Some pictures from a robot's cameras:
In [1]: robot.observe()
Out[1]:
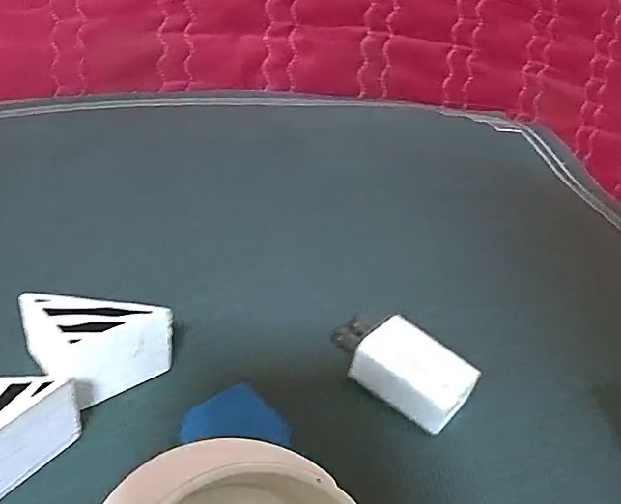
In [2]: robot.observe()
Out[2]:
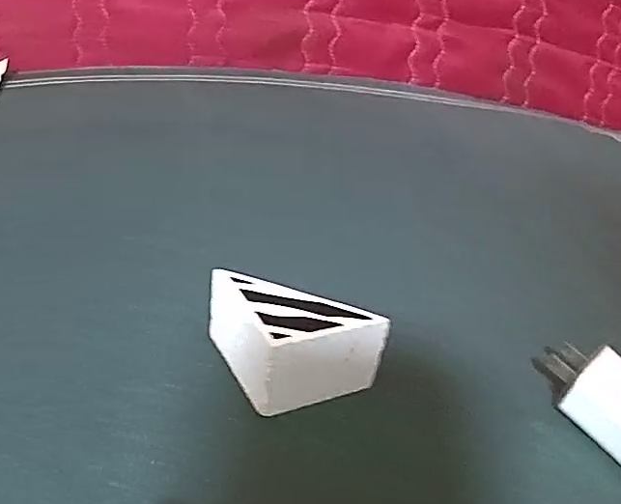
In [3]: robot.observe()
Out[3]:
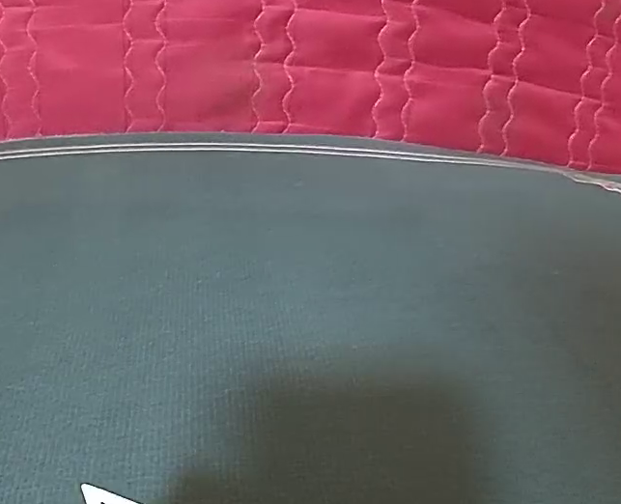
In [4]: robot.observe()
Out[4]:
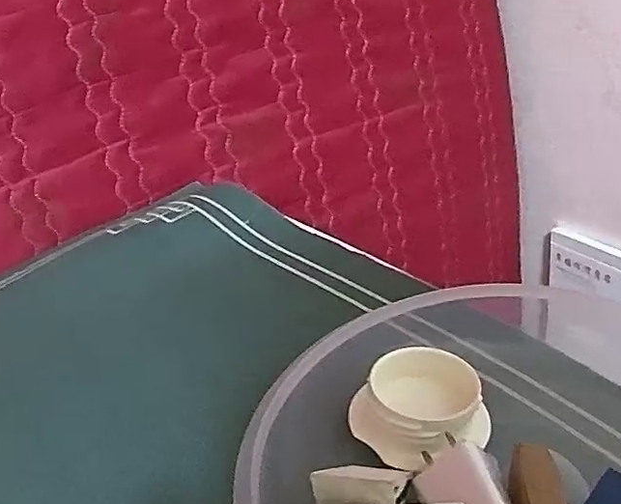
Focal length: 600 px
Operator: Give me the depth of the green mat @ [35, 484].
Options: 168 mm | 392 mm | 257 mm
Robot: 257 mm
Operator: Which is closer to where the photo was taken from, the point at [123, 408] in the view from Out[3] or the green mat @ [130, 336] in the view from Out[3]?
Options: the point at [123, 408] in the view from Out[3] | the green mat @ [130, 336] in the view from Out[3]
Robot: the point at [123, 408] in the view from Out[3]
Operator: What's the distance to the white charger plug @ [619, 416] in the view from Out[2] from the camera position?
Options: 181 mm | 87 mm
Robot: 181 mm
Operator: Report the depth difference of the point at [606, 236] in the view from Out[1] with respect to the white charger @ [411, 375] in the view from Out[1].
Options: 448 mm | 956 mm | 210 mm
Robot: 210 mm
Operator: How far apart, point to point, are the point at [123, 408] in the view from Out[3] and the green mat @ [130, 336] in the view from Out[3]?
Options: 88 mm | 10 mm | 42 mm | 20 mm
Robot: 42 mm
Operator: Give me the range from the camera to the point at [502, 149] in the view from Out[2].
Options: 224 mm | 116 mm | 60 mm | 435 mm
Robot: 435 mm
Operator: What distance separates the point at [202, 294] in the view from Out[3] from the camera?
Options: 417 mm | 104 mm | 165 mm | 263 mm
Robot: 263 mm
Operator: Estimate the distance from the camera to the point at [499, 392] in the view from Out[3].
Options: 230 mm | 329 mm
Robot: 230 mm
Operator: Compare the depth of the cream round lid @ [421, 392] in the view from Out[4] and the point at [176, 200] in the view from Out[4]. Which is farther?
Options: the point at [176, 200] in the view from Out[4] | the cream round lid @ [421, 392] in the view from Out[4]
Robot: the point at [176, 200] in the view from Out[4]
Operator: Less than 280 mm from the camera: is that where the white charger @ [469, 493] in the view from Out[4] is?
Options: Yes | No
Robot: Yes
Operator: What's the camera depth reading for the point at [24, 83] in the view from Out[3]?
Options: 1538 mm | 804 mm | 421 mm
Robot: 421 mm
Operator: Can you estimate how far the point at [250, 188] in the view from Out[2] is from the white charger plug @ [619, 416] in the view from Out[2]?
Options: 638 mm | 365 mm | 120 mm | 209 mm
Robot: 209 mm
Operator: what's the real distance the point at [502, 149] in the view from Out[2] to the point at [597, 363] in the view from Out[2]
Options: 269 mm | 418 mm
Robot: 269 mm
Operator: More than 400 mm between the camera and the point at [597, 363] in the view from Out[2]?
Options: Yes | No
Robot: No
